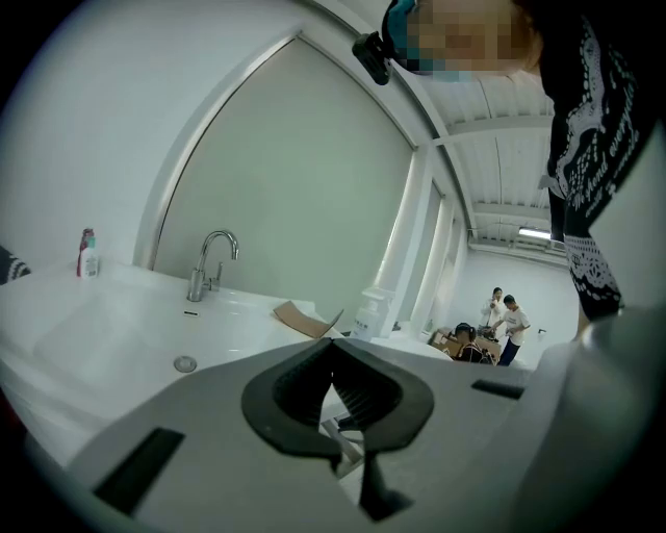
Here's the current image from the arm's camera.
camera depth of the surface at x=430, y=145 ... 134 centimeters.
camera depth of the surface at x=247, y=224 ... 69 centimeters.
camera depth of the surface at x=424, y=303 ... 198 centimeters.
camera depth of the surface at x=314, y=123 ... 77 centimeters.
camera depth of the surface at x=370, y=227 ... 122 centimeters.
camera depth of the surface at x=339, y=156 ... 92 centimeters.
